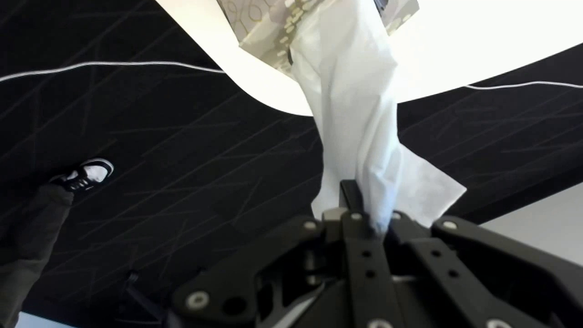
Input: How wide does the hand have to open to take the shoe?
(a) 21 centimetres (b) 10 centimetres (c) 89 centimetres (d) 43 centimetres
Output: (b) 10 centimetres
Input: Which one is closer up, the shoe or the tissue paper at x=355, y=130?
(a) the tissue paper (b) the shoe
Output: (a) the tissue paper
